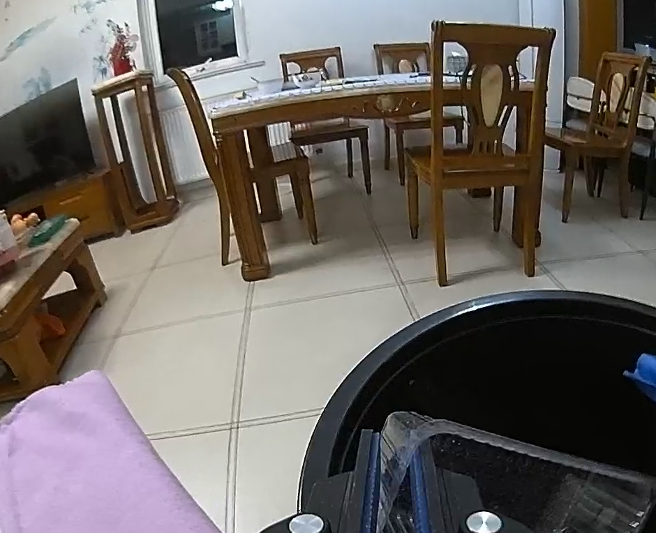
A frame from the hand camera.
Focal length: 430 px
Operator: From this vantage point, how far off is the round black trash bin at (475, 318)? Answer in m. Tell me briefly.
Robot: Roughly 0.24 m from the viewpoint.
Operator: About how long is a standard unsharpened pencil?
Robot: A standard unsharpened pencil is about 19 centimetres long.
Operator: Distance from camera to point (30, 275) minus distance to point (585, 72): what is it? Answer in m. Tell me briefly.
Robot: About -1.34 m.
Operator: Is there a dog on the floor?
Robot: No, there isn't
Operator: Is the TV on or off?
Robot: It looks off
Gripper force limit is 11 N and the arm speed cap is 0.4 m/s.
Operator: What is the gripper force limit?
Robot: 11 N
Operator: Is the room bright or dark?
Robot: Bright, evenly lit
